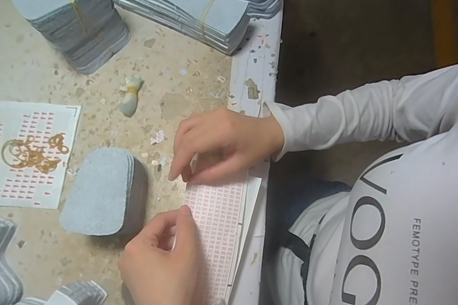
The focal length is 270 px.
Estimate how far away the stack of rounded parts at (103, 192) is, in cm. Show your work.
Edges: (103, 148), (103, 237)
Actual span ≈ 10.6 cm
Span in pixels = 237 - 148 = 89 px
Depth = focal length * actual span / span in pixels = 270 * 10.6 / 89 = 32.2 cm
